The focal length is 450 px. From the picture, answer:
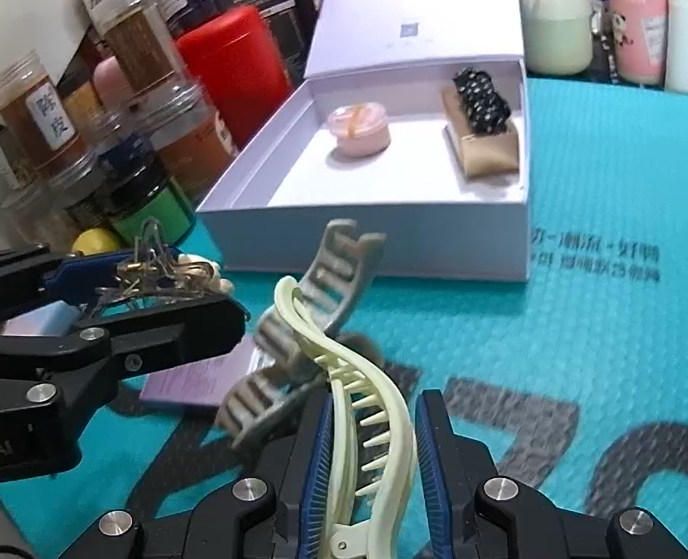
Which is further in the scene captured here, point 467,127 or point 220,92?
point 220,92

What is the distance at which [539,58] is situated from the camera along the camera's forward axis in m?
0.428

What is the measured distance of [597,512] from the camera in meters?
0.154

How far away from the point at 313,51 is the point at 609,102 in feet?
1.023

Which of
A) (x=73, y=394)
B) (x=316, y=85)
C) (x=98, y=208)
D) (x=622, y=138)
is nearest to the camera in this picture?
(x=73, y=394)

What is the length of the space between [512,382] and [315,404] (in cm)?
14.3

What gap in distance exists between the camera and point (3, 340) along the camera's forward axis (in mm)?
90

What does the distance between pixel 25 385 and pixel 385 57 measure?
0.417 meters

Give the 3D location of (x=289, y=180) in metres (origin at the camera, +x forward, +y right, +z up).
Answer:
(0.403, -0.050, 0.091)

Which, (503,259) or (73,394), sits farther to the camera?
(503,259)

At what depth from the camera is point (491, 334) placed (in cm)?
23.7

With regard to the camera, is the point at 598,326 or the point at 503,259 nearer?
the point at 598,326

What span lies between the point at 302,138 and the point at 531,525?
419 mm

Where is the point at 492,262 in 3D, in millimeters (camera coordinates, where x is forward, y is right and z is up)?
(252, 86, 10)

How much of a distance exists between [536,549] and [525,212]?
0.193 meters

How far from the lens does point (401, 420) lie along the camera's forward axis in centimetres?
10.5

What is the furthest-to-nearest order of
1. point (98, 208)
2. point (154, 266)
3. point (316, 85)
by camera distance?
point (316, 85), point (98, 208), point (154, 266)

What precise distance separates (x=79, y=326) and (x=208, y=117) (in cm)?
33.5

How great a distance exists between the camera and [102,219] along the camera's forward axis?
1.281ft

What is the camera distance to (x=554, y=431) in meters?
0.188

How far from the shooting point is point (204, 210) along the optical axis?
0.302 meters

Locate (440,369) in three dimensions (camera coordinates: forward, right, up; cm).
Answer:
(23.1, 5.1, -4.8)

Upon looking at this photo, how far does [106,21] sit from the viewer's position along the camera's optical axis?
31.9 centimetres
